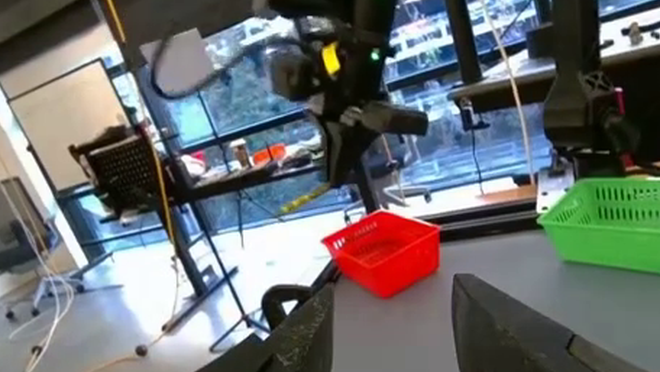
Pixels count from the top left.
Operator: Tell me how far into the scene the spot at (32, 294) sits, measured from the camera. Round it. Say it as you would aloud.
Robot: Three hundred eighty-one centimetres.
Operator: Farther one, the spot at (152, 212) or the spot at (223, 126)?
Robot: The spot at (223, 126).
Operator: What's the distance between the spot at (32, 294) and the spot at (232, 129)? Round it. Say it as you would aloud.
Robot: Two hundred fifteen centimetres.
